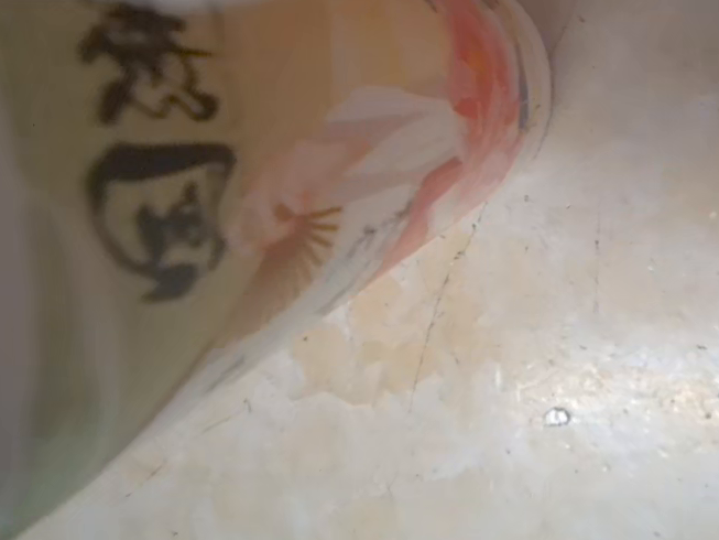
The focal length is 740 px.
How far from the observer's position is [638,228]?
0.618 feet

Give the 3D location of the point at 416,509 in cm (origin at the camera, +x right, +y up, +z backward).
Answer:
(2.2, -7.3, -25.4)

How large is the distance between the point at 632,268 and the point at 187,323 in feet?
0.460

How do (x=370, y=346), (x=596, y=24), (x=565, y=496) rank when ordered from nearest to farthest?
(x=596, y=24), (x=565, y=496), (x=370, y=346)

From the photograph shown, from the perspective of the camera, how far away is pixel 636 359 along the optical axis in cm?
19.8

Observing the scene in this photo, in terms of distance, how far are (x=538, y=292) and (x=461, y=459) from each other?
0.061 m

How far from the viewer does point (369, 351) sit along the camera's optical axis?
24.8cm

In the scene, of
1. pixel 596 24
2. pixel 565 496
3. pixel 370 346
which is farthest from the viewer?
pixel 370 346

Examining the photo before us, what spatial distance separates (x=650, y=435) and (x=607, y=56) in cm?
9.9

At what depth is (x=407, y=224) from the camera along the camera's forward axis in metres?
0.145

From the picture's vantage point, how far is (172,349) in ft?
0.281

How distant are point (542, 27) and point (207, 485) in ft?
0.678

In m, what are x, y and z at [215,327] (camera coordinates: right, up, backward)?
(-0.016, -0.006, -0.093)

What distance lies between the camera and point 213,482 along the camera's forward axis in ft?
0.998

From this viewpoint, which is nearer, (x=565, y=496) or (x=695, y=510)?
(x=695, y=510)

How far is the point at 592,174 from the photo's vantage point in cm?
19.2

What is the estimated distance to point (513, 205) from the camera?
0.207 m

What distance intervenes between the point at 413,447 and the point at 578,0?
141 millimetres

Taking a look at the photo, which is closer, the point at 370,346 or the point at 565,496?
the point at 565,496

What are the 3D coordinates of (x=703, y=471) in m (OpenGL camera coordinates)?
(0.096, -0.052, -0.195)

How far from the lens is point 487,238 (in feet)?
0.704

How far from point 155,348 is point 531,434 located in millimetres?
162
